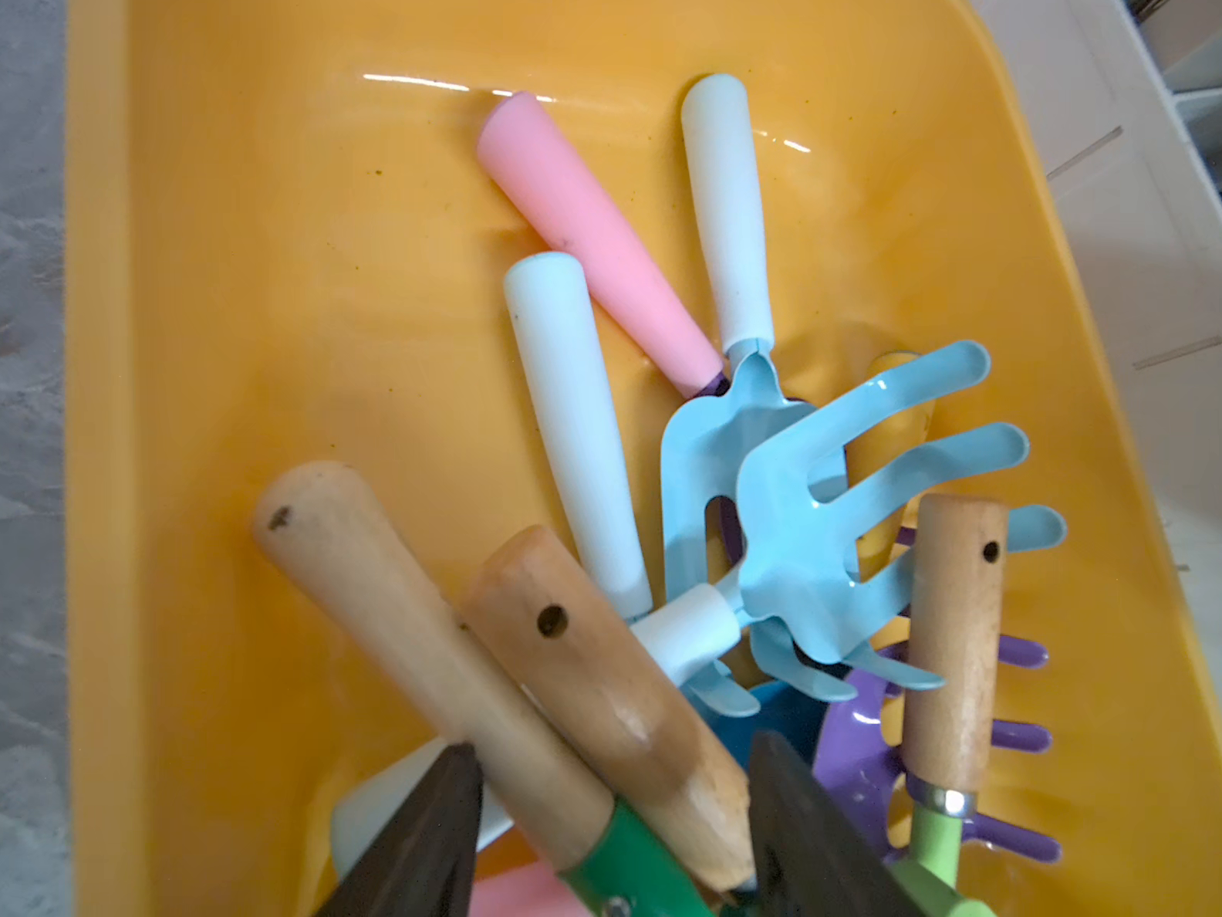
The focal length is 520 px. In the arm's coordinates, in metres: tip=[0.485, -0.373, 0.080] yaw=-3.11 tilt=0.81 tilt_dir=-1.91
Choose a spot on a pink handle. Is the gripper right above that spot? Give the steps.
Pink handle: pixel (526, 153)
Where the gripper would land: (611, 756)
Offset right in the image ≈ -0.019 m
Offset up in the image ≈ 0.137 m
Image right, in the arm's axes = (cos(yaw), sin(yaw)) = (cos(-3.11), sin(-3.11)) = (-1.000, -0.032)
Image up, in the arm's axes = (-sin(yaw), cos(yaw)) = (0.032, -1.000)
Move = offset right * image right + offset up * image up = -0.019 * (-1.000, -0.032) + 0.137 * (0.032, -1.000) = (0.023, -0.136) m
Target = tip + move = (0.485, -0.373) + (0.023, -0.136) = (0.508, -0.509) m
Length of the move = sqrt(0.023^2 + (-0.136)^2) = 0.138 m
Lined up (within 0.02 m)? 0.138 >= 0.02, so no
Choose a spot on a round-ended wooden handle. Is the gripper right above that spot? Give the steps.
Round-ended wooden handle: pixel (536, 610)
Where the gripper would land: (611, 756)
Offset right in the image ≈ -0.016 m
Offset up in the image ≈ 0.025 m
Image right, in the arm's axes = (cos(yaw), sin(yaw)) = (cos(-3.11), sin(-3.11)) = (-1.000, -0.032)
Image up, in the arm's axes = (-sin(yaw), cos(yaw)) = (0.032, -1.000)
Move = offset right * image right + offset up * image up = -0.016 * (-1.000, -0.032) + 0.025 * (0.032, -1.000) = (0.017, -0.024) m
Target = tip + move = (0.485, -0.373) + (0.017, -0.024) = (0.502, -0.397) m
Length of the move = sqrt(0.017^2 + (-0.024)^2) = 0.029 m
Lined up (within 0.02 m)? 0.029 >= 0.02, so no
